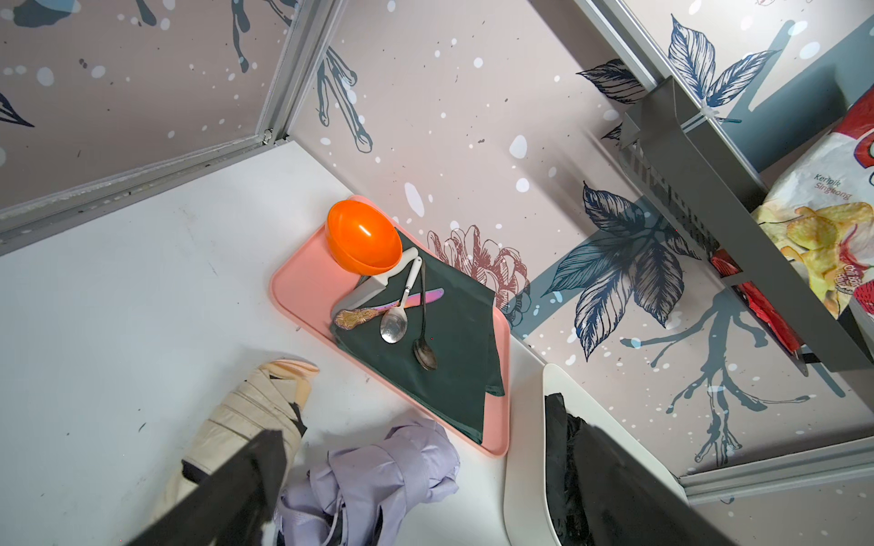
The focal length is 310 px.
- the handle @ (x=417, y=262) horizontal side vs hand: left
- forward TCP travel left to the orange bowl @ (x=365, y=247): 34.5 cm
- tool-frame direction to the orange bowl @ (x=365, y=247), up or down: down
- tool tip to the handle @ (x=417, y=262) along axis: 40.9 cm
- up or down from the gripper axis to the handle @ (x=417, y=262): down
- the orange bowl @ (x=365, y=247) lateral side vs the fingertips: left
